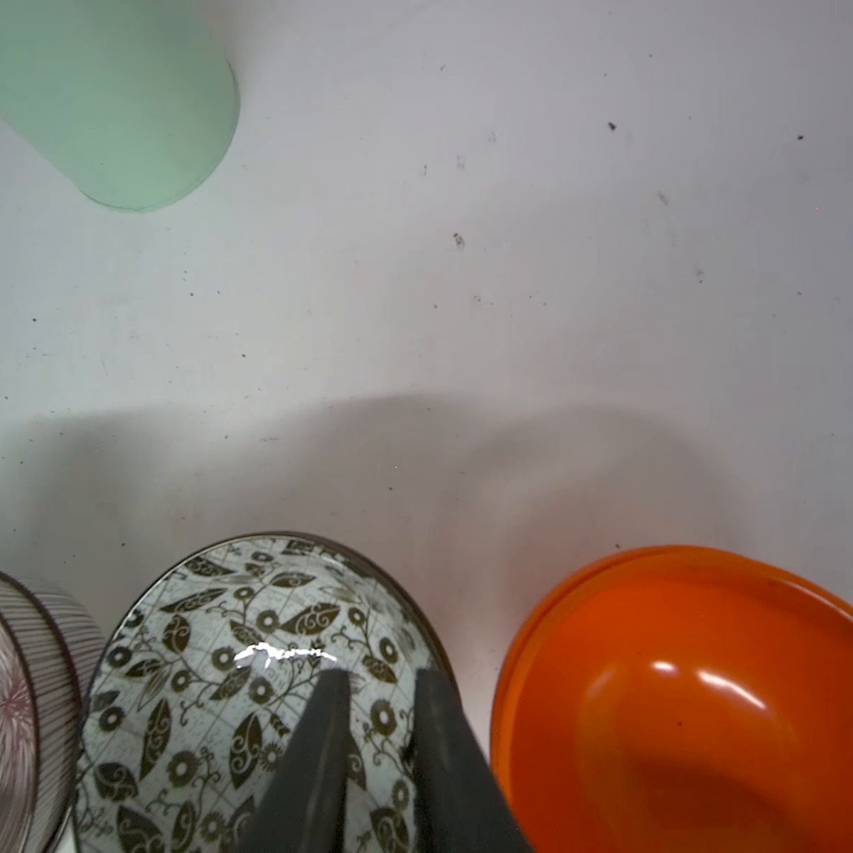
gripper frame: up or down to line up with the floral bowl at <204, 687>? down
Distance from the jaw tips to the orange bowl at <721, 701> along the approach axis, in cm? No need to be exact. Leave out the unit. 4
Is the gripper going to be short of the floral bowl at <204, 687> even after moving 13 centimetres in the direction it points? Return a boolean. false
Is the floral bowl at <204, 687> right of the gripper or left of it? left
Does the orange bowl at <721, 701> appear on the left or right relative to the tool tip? right
